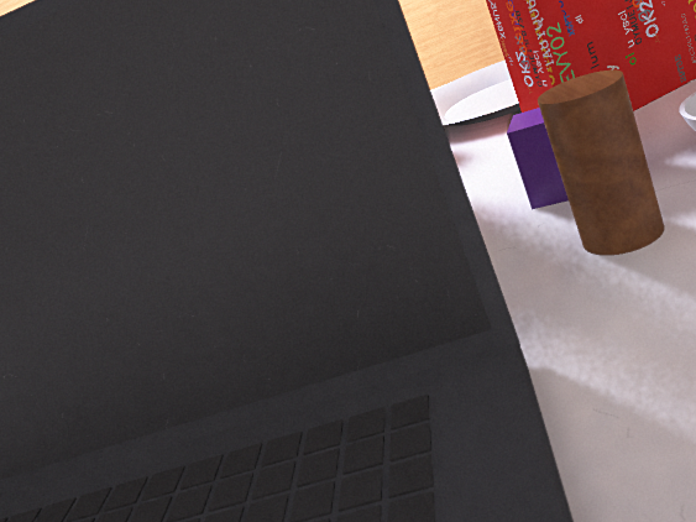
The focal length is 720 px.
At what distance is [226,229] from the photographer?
317 millimetres

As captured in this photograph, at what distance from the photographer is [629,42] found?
1.767ft

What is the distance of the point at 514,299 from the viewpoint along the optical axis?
0.37 metres

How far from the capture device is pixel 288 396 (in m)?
0.33

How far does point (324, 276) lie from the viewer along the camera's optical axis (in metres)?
0.32

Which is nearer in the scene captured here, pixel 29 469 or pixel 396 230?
pixel 396 230

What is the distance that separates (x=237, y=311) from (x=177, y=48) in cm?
11.8

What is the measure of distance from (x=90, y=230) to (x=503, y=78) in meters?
0.60

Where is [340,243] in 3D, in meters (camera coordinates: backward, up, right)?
(-0.311, 0.008, -0.003)

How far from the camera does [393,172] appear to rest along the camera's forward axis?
301 mm

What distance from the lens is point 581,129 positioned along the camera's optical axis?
342mm

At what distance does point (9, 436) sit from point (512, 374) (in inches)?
9.66

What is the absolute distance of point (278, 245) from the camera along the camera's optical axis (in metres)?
0.32

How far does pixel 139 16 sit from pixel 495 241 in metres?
0.24

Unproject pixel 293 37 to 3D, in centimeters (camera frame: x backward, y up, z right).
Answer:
(-29.5, 9.3, -2.3)
